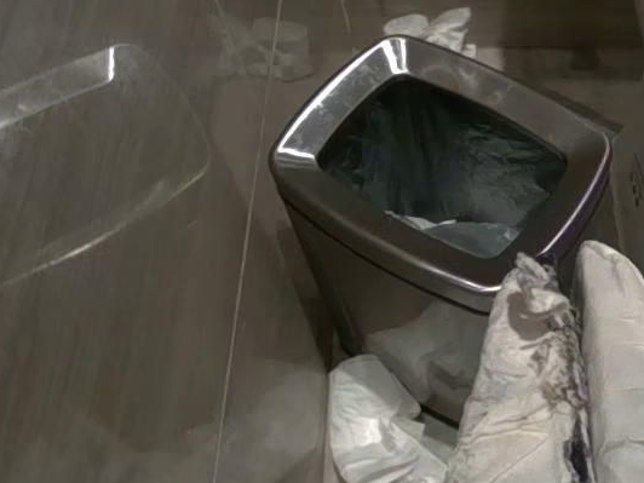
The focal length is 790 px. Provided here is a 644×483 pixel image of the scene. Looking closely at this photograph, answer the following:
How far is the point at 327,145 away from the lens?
0.664 metres

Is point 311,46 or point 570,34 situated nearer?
point 311,46

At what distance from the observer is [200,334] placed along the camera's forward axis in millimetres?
538

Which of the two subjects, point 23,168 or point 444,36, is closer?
point 23,168

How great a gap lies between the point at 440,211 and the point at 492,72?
166 mm

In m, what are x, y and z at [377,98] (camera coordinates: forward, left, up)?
(0.686, -0.051, 0.121)

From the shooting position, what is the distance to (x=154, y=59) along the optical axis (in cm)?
51.0

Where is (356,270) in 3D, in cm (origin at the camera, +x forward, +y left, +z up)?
(64.2, -3.1, -2.3)

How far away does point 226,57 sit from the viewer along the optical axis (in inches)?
24.49

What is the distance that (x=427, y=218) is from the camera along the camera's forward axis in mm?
778

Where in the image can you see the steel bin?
[437, 223]

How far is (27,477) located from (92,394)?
6.2cm

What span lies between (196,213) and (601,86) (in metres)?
0.676

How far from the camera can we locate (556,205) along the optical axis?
0.589m

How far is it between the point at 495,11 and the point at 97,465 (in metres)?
0.827

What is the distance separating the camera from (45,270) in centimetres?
37.5

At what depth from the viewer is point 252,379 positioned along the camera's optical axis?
629 millimetres

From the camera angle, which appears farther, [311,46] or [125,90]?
[311,46]
